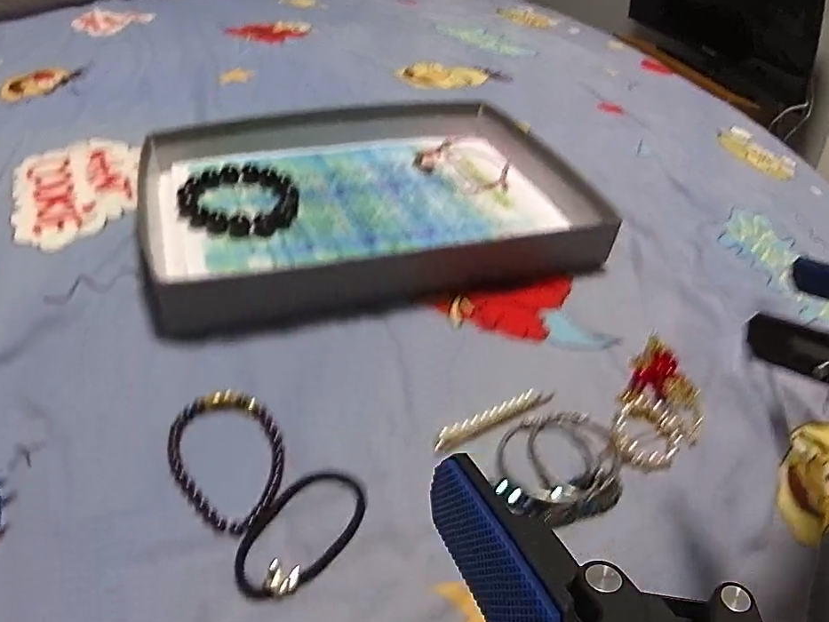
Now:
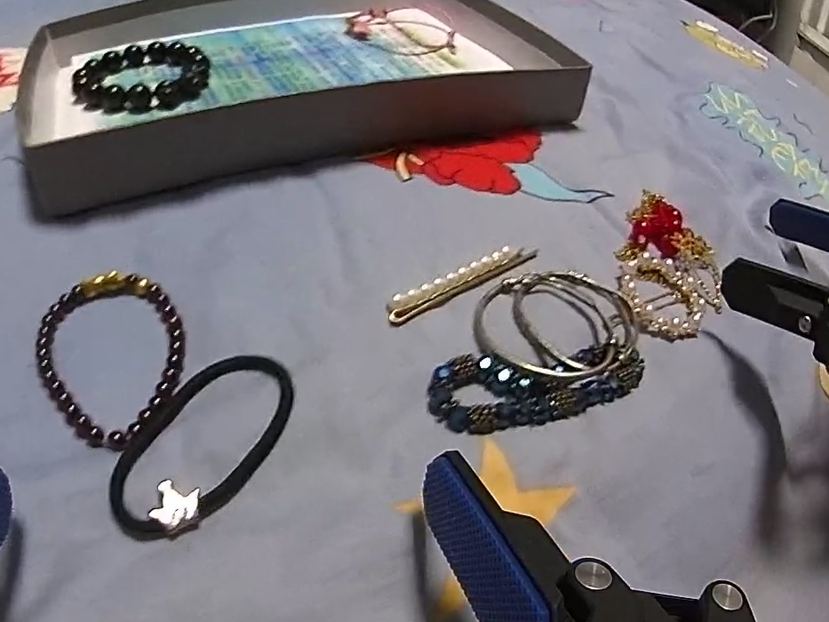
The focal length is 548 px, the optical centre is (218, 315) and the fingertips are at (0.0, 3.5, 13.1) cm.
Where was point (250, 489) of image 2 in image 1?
[332, 569]
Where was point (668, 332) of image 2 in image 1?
[646, 465]
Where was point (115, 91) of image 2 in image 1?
[218, 218]
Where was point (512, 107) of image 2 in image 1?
[551, 257]
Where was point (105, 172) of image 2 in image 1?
[217, 304]
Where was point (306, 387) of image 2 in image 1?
[374, 498]
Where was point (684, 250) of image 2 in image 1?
[673, 393]
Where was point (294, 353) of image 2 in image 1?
[366, 470]
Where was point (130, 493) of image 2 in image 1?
[248, 568]
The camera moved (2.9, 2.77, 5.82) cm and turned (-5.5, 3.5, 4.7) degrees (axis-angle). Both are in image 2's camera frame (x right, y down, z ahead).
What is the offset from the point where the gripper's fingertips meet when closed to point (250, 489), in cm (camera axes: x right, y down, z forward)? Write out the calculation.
Same point in image 1: (332, 569)
Lens distortion: too large to triangulate
Estimated depth ≈ 13.6 cm
Right of the camera ≈ 0.8 cm
Down from the camera ≈ 4.5 cm
From the fingertips = (right, down, depth) - fingertips = (0.8, 4.5, 13.6) - (0.0, 3.5, 13.1) = (0.8, 1.0, 0.5) cm
Between the fingers? maybe
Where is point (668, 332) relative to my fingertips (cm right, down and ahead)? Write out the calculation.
Same point in image 1: (646, 465)
Lens distortion: too large to triangulate
Estimated depth ≈ 14.7 cm
Right of the camera ≈ 16.1 cm
Down from the camera ≈ 0.6 cm
From the fingertips = (right, down, depth) - fingertips = (16.1, 0.6, 14.7) - (0.0, 3.5, 13.1) = (16.1, -2.9, 1.6) cm
Between the fingers? no
